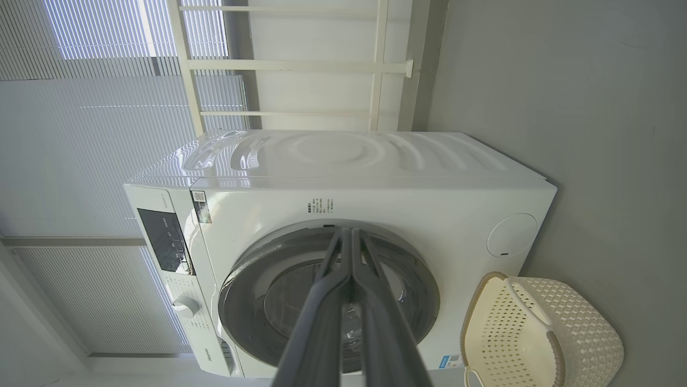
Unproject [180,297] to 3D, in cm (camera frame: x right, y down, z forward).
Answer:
(-31.4, 20.6, 50.8)

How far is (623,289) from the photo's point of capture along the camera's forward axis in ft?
1.22

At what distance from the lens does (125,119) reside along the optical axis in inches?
40.53

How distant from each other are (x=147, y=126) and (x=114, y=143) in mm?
177

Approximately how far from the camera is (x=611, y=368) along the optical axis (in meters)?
0.36

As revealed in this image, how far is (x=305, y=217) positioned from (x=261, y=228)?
0.08m

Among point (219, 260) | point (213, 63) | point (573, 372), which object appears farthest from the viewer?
point (213, 63)

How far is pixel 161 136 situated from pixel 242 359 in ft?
3.02

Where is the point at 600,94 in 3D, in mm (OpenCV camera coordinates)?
(416, -155, 411)

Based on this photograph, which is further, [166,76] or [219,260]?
[166,76]

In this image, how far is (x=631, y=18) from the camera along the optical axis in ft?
1.17

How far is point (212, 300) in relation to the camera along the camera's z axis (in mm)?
518

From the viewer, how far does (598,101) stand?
1.366 feet

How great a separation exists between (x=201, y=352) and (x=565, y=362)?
0.67 m

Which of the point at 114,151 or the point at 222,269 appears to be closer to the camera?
the point at 222,269

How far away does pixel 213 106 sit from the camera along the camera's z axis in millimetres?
1004

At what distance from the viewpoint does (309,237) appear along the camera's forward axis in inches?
16.86
